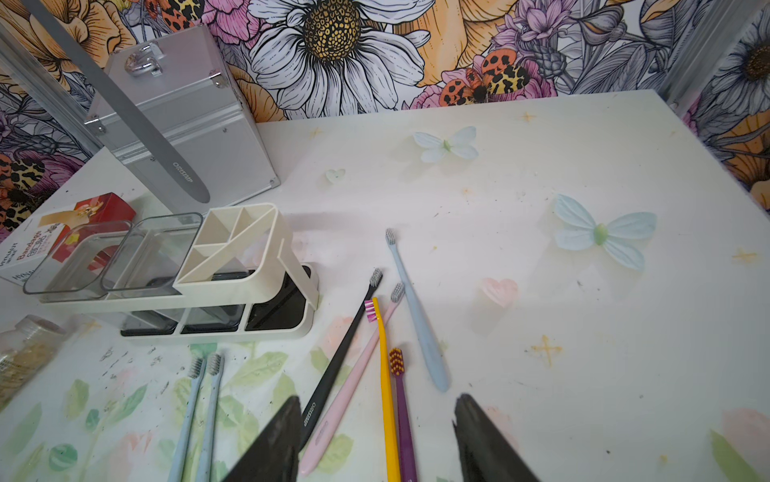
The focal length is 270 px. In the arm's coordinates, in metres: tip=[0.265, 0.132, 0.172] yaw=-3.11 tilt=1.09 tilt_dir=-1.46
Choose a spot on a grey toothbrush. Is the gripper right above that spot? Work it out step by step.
Grey toothbrush: pixel (431, 354)
Where the gripper would land: (408, 437)
Offset right in the image ≈ 0.026 m
Offset up in the image ≈ 0.062 m
Image right, in the arm's axes = (cos(yaw), sin(yaw)) = (cos(-3.11), sin(-3.11)) = (-1.000, -0.032)
Image up, in the arm's axes = (-sin(yaw), cos(yaw)) = (0.032, -1.000)
Move = offset right × image right + offset up × image up = 0.026 × (-1.000, -0.032) + 0.062 × (0.032, -1.000) = (-0.024, -0.063) m
Target = tip + move = (0.265, 0.132) + (-0.024, -0.063) = (0.241, 0.069) m
Distance to move = √((-0.024)² + (-0.063)²) = 0.067 m
Lined up (within 0.02 m)? 0.067 ≥ 0.02, so no
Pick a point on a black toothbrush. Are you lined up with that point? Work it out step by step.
Black toothbrush: pixel (314, 407)
Where the gripper would land: (408, 437)
Offset right in the image ≈ -0.085 m
Offset up in the image ≈ 0.022 m
Image right, in the arm's axes = (cos(yaw), sin(yaw)) = (cos(-3.11), sin(-3.11)) = (-1.000, -0.032)
Image up, in the arm's axes = (-sin(yaw), cos(yaw)) = (0.032, -1.000)
Move = offset right × image right + offset up × image up = -0.085 × (-1.000, -0.032) + 0.022 × (0.032, -1.000) = (0.086, -0.019) m
Target = tip + move = (0.265, 0.132) + (0.086, -0.019) = (0.351, 0.113) m
Distance to move = √(0.086² + (-0.019)²) = 0.088 m
Lined up (within 0.02 m)? 0.088 ≥ 0.02, so no
